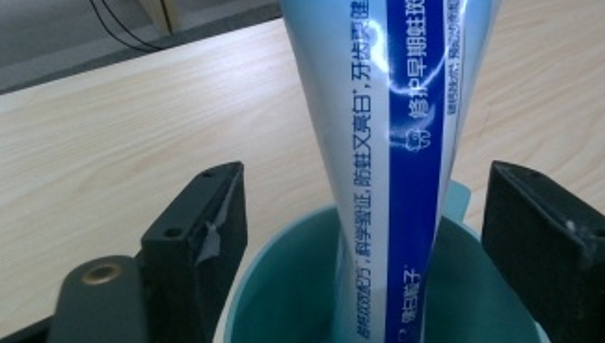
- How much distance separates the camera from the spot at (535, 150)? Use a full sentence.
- From the viewpoint of this photo, the spot at (535, 150) is 28.0 cm away.
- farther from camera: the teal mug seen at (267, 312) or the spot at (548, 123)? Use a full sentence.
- Of the two, the teal mug seen at (267, 312) and the spot at (548, 123), the farther is the spot at (548, 123).
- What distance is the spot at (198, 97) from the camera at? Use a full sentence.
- The camera sees the spot at (198, 97) at a depth of 30.6 cm.
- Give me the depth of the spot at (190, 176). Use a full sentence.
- The camera's distance to the spot at (190, 176) comes out to 26.3 cm.
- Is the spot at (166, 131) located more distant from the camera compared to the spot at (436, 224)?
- yes
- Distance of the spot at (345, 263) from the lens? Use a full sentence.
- The camera's distance to the spot at (345, 263) comes out to 8.0 cm.
